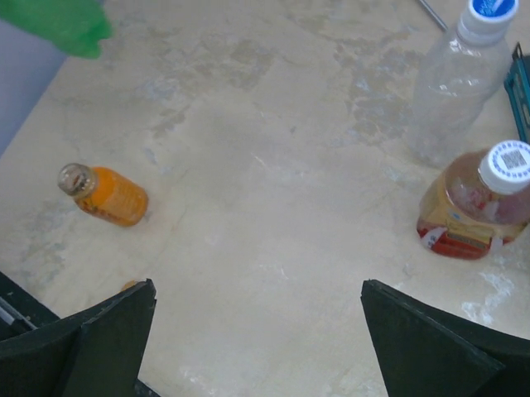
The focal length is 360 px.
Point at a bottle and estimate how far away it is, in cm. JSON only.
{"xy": [465, 64], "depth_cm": 26.4}
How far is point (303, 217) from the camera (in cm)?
44.2
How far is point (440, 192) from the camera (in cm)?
28.2
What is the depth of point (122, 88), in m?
0.595
